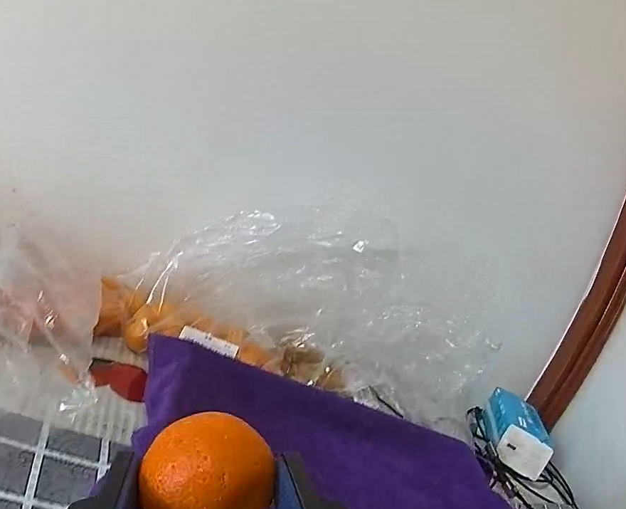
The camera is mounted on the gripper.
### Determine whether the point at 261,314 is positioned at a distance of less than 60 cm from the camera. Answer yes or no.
Yes

